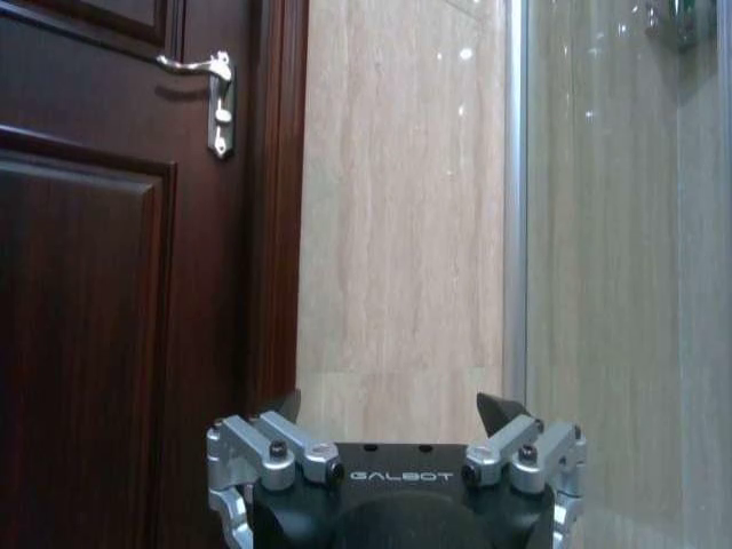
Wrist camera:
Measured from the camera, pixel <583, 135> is 90.9cm away.
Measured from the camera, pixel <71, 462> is 54.6cm away.
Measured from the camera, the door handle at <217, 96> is 65.8cm away.
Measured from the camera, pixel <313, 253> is 63.5cm away.
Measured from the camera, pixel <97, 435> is 56.2cm away.
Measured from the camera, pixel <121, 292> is 58.5cm away.
